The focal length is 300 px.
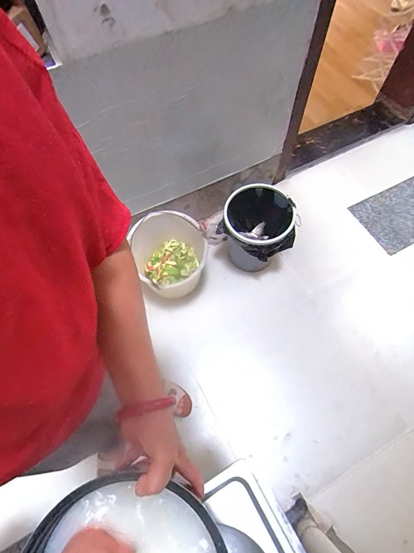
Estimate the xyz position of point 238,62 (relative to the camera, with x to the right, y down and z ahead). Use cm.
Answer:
(10.3, -70.7, 101.1)

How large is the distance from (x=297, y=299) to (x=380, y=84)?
3.727 ft

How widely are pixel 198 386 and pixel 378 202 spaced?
1097 millimetres

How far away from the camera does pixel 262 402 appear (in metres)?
1.14

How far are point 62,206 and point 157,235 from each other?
3.526 feet

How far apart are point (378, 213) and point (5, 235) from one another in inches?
57.39

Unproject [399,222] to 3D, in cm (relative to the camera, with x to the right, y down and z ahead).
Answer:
(82.8, -23.3, 131.1)

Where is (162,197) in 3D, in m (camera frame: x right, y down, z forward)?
(-0.191, -0.338, 1.311)

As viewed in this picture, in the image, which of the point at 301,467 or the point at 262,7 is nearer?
the point at 262,7

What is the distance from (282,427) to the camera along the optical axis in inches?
42.96

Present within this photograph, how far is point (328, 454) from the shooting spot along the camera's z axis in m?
1.03

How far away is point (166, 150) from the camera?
1.20 meters

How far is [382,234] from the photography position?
4.295 feet

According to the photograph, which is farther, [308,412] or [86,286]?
[308,412]

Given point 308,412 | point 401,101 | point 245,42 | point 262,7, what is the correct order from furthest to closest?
point 401,101 > point 308,412 > point 245,42 > point 262,7

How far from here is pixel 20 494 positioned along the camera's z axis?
2.950ft

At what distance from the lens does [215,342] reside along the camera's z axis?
4.080ft

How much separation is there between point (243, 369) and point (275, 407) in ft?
0.59

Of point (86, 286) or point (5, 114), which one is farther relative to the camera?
point (86, 286)

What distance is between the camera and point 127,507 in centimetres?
33.8

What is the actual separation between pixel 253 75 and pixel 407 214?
86.4cm

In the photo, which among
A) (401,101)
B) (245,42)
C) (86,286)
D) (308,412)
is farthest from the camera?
(401,101)

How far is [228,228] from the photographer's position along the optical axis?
3.674 feet
